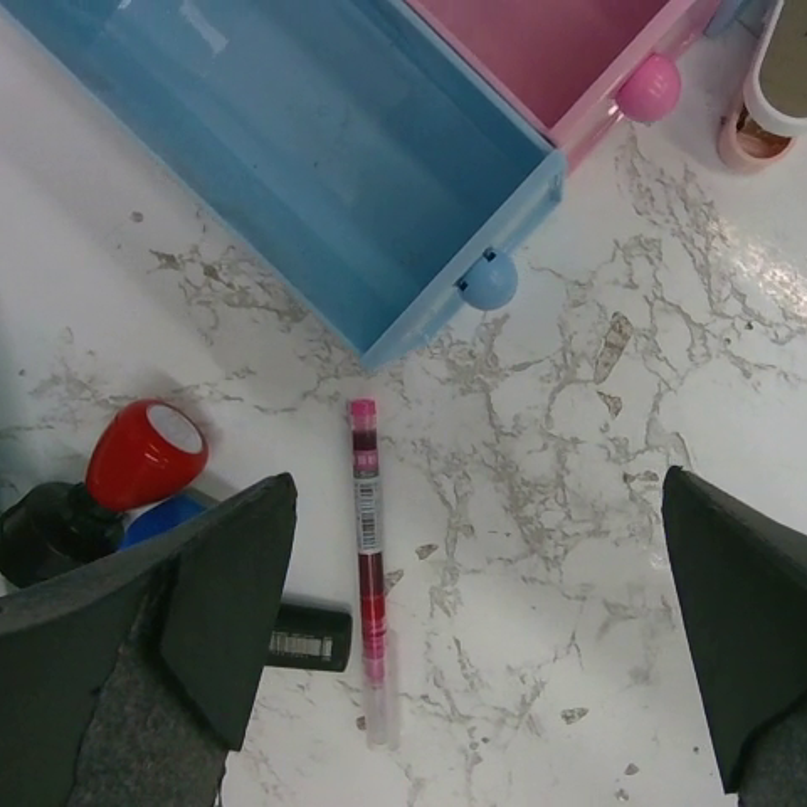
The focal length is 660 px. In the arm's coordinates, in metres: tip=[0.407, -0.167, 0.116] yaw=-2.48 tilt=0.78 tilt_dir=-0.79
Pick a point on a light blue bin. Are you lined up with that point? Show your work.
Light blue bin: pixel (327, 125)
Spot straight below the gripper: (511, 425)
Error right in the image ≈ -0.065 m
Error up in the image ≈ 0.110 m
Image right, in the arm's axes = (cos(yaw), sin(yaw)) = (cos(-2.48), sin(-2.48)) = (-0.789, -0.614)
Image up, in the arm's axes = (-sin(yaw), cos(yaw)) = (0.614, -0.789)
Move = error right · image right + error up · image up = -0.065 · (-0.789, -0.614) + 0.110 · (0.614, -0.789) = (0.119, -0.047) m
Target = tip + move = (0.407, -0.167) + (0.119, -0.047) = (0.526, -0.214) m
Length of the move = √(0.119² + (-0.047)²) = 0.128 m
Lined up (within 0.02 m)? 0.128 ≥ 0.02, so no
